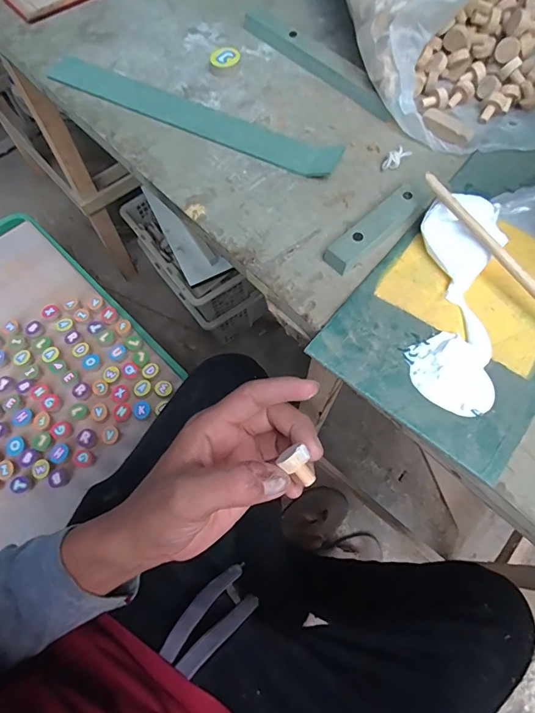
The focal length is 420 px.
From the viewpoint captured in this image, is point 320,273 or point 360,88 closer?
point 320,273

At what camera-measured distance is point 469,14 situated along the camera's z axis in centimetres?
37.2

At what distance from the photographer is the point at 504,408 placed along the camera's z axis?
0.912ft

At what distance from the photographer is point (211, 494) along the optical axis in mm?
225

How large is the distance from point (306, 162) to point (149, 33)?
239 mm

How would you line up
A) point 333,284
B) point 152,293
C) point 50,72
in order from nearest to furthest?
1. point 333,284
2. point 50,72
3. point 152,293

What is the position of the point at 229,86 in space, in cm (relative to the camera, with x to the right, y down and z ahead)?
(-3.7, -26.4, 40.9)

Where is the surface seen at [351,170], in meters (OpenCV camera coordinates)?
(0.073, -0.163, 0.365)

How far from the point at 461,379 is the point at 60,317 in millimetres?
753

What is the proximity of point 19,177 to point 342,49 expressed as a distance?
4.294ft

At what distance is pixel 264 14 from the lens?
44.7 cm

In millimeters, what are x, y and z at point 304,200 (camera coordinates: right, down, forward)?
(31, -131, 351)

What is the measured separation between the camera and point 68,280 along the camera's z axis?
2.769 feet

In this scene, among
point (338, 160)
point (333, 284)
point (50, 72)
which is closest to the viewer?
point (333, 284)

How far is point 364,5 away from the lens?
0.36 metres

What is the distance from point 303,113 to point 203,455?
1.078 feet

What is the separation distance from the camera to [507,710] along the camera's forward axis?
831mm

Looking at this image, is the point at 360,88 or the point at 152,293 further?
the point at 152,293

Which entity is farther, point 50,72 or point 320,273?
point 50,72

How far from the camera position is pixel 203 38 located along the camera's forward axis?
43.8 cm

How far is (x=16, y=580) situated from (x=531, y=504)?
340mm

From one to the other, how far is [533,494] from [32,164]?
1592 mm

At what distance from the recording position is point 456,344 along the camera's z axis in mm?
289
